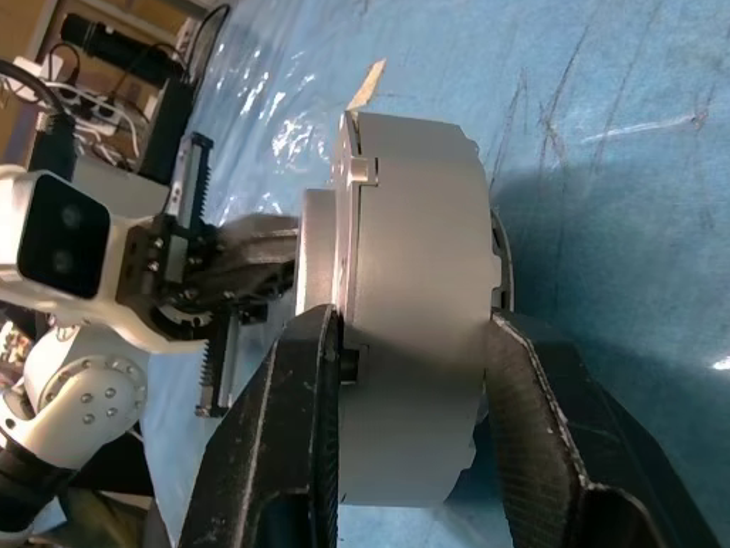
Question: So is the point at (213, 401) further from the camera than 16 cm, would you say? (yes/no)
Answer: Yes

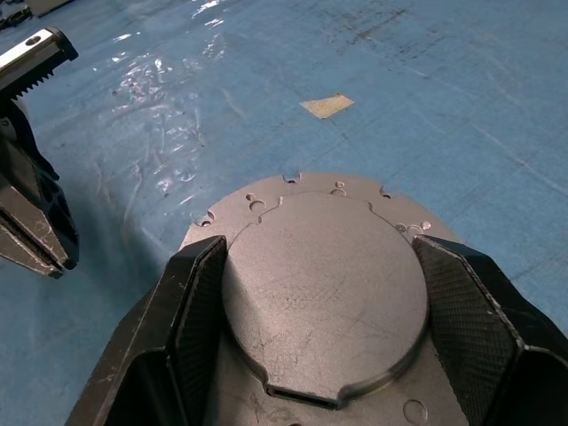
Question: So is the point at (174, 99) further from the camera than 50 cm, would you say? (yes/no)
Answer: No

